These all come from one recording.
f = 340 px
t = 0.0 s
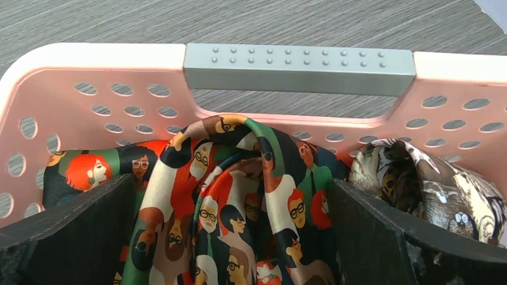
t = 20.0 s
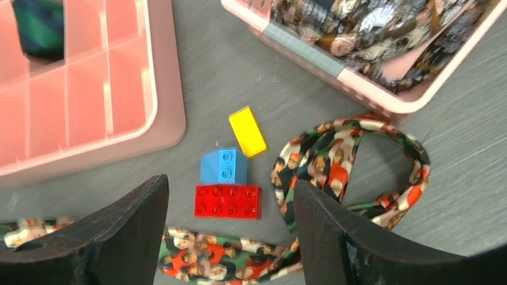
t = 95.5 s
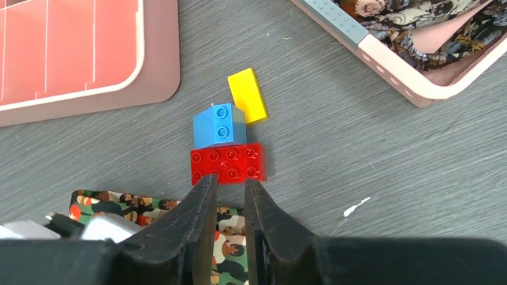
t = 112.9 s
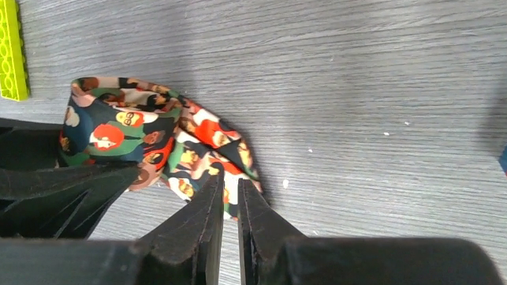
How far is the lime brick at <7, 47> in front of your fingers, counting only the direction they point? 19.9 centimeters
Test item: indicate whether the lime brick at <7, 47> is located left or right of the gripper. left
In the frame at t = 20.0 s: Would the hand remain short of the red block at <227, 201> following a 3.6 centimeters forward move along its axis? yep
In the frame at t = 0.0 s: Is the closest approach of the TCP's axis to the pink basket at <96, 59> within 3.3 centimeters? nope
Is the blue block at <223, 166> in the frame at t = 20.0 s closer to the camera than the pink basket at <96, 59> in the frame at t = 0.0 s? nope
